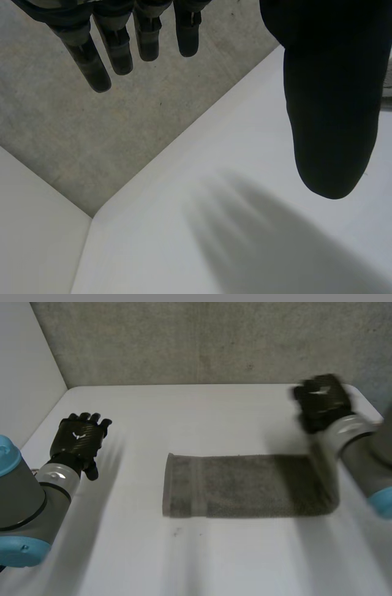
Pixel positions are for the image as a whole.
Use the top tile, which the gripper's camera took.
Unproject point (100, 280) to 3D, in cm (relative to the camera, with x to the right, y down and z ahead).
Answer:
(-14.9, 20.3, 36.8)

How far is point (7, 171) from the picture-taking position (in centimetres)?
52.7

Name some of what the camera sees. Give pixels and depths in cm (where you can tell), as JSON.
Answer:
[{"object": "bare table", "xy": [214, 245]}, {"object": "grey wall", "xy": [74, 135], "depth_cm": 61.8}]

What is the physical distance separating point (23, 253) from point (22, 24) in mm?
486

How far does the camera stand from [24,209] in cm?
47.7

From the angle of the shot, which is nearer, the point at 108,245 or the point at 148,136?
the point at 108,245

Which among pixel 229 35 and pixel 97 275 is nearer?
pixel 97 275

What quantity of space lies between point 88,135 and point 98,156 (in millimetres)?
61

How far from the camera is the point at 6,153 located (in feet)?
1.879

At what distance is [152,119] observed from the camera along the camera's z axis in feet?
2.166

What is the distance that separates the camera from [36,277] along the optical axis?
382 mm

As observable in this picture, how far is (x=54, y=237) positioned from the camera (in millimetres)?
484

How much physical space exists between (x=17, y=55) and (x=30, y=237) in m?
0.408

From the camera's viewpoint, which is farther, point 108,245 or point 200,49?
point 200,49

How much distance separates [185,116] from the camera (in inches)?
26.88

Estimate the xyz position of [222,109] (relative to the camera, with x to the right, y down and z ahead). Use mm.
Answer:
(67, -102, 620)

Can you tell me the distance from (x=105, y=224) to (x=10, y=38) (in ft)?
1.546

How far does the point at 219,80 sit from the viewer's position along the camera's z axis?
685 millimetres
